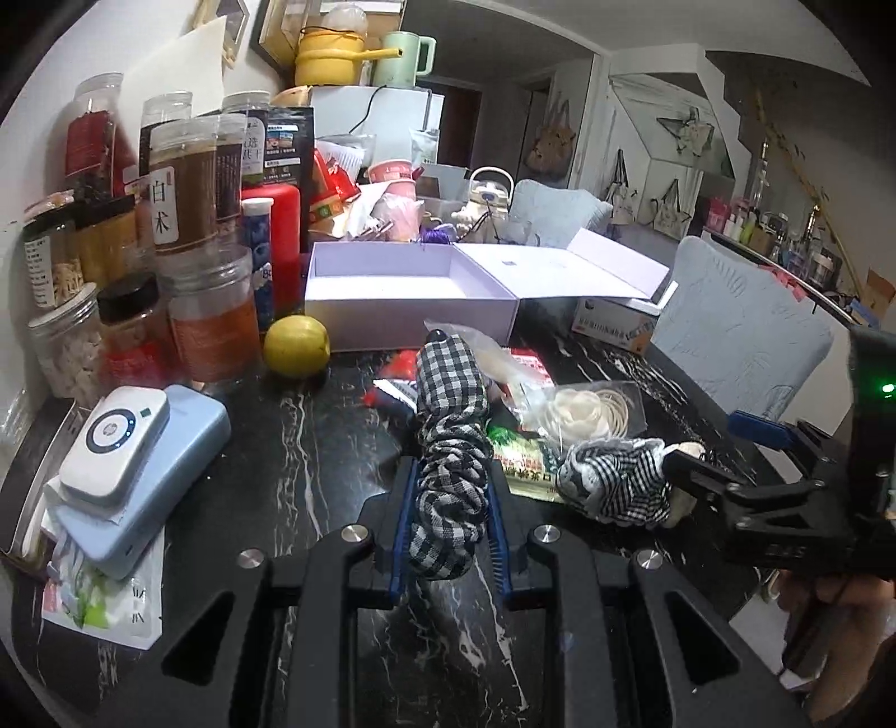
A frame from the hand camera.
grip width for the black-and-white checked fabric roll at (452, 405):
2.1 cm
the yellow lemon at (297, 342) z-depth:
26.0 cm
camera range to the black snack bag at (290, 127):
35.3 cm
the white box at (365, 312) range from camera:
31.7 cm
